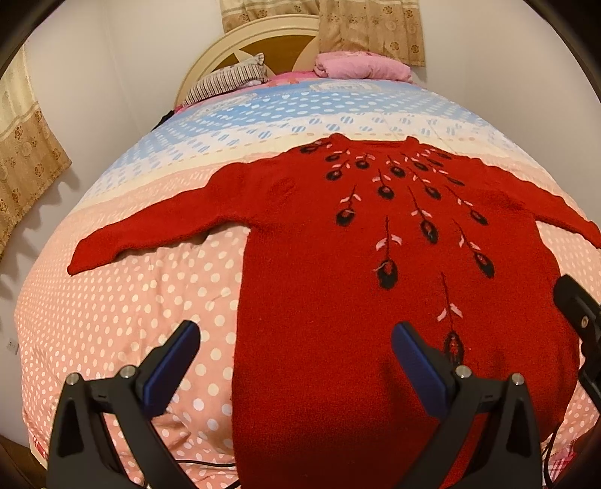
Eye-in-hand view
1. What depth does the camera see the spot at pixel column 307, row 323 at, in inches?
6.6 in
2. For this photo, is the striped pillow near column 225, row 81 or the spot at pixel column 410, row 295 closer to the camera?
The spot at pixel column 410, row 295
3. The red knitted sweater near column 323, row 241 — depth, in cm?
21.0 cm
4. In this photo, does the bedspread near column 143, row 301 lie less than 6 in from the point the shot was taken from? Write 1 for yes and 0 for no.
0
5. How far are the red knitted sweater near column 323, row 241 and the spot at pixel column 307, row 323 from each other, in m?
0.079 m
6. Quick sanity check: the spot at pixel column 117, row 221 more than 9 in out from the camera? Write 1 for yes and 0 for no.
1
